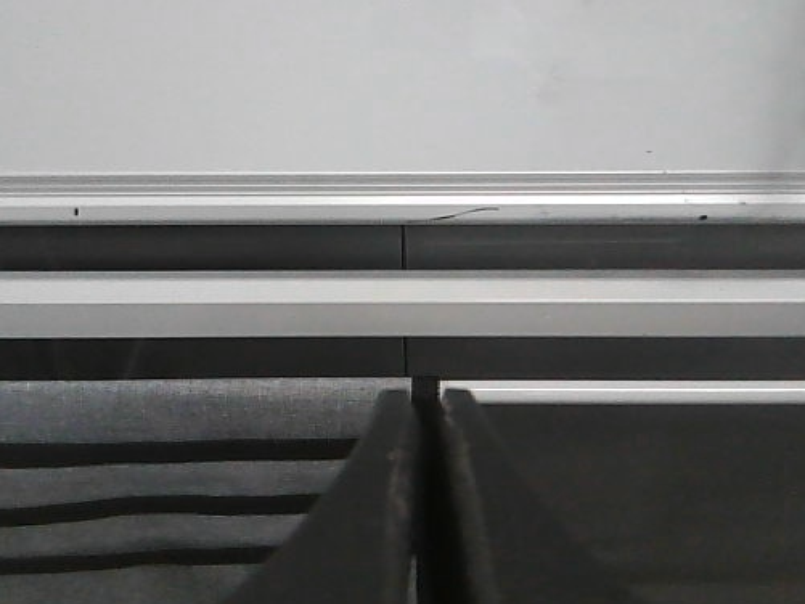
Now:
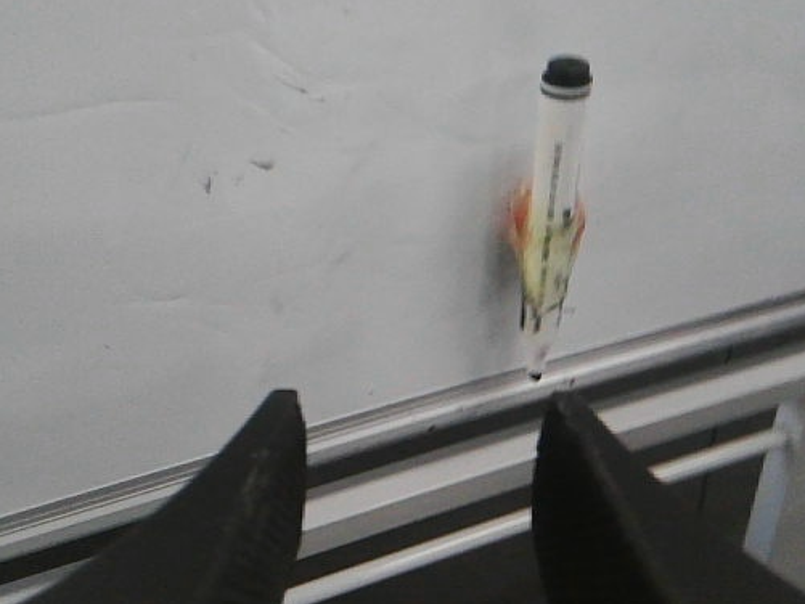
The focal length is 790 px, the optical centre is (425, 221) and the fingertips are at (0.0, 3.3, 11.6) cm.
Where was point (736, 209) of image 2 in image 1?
out of view
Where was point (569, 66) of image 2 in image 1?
out of view
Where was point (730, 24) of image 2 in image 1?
out of view
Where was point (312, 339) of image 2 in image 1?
[609, 54]
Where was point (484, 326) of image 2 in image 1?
out of view
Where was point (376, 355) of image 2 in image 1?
[672, 100]
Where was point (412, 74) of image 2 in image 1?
out of view
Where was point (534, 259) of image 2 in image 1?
out of view
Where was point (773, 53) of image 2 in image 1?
out of view
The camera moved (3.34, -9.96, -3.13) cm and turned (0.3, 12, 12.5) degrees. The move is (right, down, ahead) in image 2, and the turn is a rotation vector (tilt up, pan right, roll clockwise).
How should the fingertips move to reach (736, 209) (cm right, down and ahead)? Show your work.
In image 1: out of view, so can't triangulate
Estimated depth ~ 32.0 cm
Right of the camera = (x - centre x) * depth / focal length = (736 - 425) * 32.0 / 790 = 12.6 cm
Down from the camera = (y - centre y) * depth / focal length = (209 - 221) * 32.0 / 790 = -0.5 cm
Offset = (right, down, depth) - fingertips = (12.6, -0.5, 32.0) - (0.0, 3.3, 11.6) = (12.6, -3.8, 20.4) cm
Is that point where the fingertips would close? no
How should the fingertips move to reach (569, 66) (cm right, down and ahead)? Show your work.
In image 1: out of view, so can't triangulate
Estimated depth ~ 23.4 cm
Right of the camera = (x - centre x) * depth / focal length = (569 - 425) * 23.4 / 790 = 4.3 cm
Down from the camera = (y - centre y) * depth / focal length = (66 - 221) * 23.4 / 790 = -4.6 cm
Offset = (right, down, depth) - fingertips = (4.3, -4.6, 23.4) - (0.0, 3.3, 11.6) = (4.3, -7.9, 11.8) cm
Is that point where the fingertips would close? no
